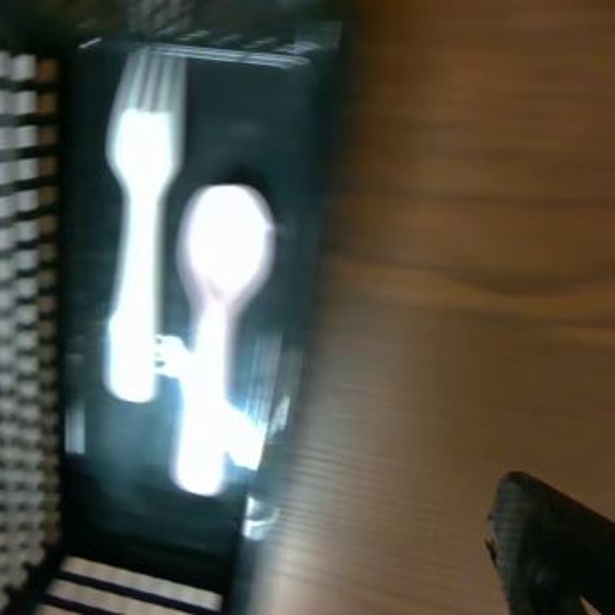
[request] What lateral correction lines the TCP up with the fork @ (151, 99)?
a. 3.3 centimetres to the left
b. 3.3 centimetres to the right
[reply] a
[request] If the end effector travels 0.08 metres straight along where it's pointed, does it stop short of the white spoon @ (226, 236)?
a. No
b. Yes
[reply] b
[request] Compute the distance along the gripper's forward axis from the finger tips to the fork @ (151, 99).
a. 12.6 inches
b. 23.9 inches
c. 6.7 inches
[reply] c
